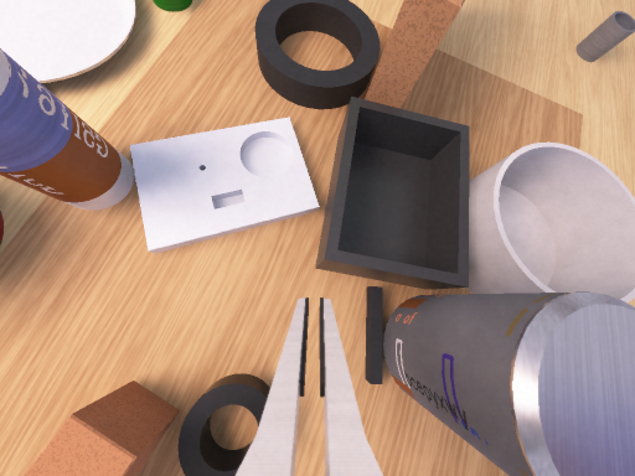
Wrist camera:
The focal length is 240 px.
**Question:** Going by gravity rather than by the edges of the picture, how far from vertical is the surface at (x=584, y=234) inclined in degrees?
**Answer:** About 0°.

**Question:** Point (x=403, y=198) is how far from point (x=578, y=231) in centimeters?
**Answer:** About 14.5 centimetres.

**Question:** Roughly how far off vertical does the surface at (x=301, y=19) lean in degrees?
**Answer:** About 0°.

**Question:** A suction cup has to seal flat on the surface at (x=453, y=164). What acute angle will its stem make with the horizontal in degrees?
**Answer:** About 1°.

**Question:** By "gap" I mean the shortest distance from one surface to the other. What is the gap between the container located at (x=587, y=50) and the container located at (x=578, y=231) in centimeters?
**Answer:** About 22.2 centimetres.

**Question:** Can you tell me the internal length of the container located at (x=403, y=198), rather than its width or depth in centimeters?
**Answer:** About 10.5 centimetres.

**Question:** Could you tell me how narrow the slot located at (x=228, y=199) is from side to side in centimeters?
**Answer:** About 1.1 centimetres.

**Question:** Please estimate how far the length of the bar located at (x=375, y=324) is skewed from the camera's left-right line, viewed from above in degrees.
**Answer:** About 86°.

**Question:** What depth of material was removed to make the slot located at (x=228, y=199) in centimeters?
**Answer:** About 0.8 centimetres.

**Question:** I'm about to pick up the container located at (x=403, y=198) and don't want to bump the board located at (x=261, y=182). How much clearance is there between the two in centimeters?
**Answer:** About 0.5 centimetres.

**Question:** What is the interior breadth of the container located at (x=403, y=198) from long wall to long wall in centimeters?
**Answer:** About 7.7 centimetres.

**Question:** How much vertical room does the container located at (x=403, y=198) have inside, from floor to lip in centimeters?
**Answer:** About 3.8 centimetres.

